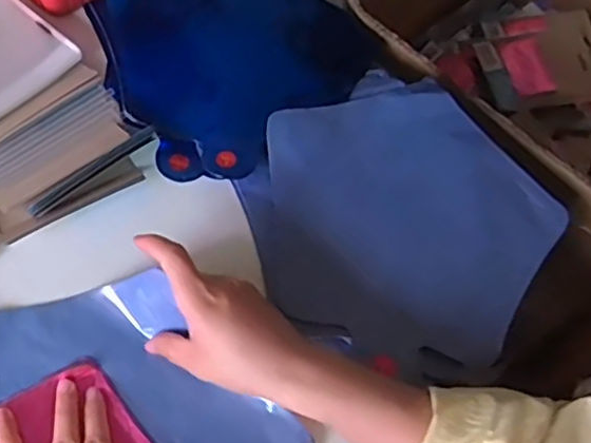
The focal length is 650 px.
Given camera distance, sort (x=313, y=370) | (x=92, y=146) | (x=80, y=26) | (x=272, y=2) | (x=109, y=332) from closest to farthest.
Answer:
(x=313, y=370) < (x=109, y=332) < (x=92, y=146) < (x=80, y=26) < (x=272, y=2)

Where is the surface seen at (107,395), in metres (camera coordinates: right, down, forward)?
(-0.128, 0.118, 0.428)

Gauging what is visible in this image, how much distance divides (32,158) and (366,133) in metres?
0.271

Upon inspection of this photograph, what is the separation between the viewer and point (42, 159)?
19.50 inches

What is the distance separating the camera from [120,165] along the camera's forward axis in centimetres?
51.0

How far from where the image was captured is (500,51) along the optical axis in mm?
988

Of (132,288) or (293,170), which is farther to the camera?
(293,170)

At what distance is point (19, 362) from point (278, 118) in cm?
26.8

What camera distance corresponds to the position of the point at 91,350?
44.3 centimetres

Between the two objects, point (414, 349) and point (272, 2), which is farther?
point (272, 2)

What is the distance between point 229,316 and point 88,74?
0.841 feet

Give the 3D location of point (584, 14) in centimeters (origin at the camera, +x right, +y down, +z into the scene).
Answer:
(41.6, -30.1, 104.0)

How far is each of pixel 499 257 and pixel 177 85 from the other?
298 millimetres

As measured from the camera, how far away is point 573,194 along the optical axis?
2.028ft

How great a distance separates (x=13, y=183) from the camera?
482 mm

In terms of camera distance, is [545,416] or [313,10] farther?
[313,10]

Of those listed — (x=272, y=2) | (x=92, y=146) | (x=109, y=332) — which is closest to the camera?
(x=109, y=332)

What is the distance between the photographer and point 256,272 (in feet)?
1.618

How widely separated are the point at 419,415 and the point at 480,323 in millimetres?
127

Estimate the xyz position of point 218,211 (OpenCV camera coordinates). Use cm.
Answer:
(-6.0, -0.8, 51.1)

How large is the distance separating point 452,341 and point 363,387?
114 mm

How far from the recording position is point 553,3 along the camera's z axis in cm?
108.9

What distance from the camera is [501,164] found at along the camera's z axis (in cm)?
58.1
